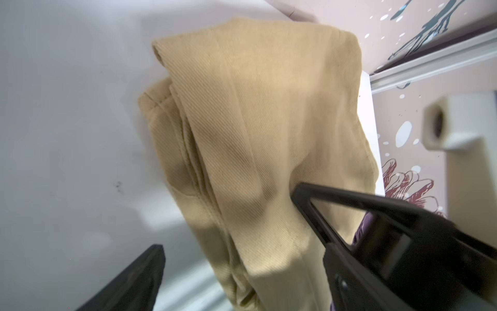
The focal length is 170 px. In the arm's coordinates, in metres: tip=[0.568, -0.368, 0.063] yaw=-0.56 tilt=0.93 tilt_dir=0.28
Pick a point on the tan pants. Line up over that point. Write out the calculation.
Tan pants: at (255, 135)
Spot straight below the gripper: (236, 246)
Gap right in the picture ≈ 0.008 m
Gap up in the picture ≈ 0.063 m
Picture right, in the arm's axes = (cos(yaw), sin(yaw)) = (cos(-0.56), sin(-0.56)) = (0.847, -0.531)
Picture up, in the arm's axes = (-sin(yaw), cos(yaw)) = (0.531, 0.847)
Move = gap right × picture right + gap up × picture up = 0.008 × (0.847, -0.531) + 0.063 × (0.531, 0.847) = (0.040, 0.049) m
Goal = tip + move = (0.568, -0.368) + (0.040, 0.049) = (0.608, -0.319) m
Length of the move = √(0.040² + 0.049²) = 0.063 m
Lined up before the move (within 0.02 m)? 0.063 ≥ 0.02, so no
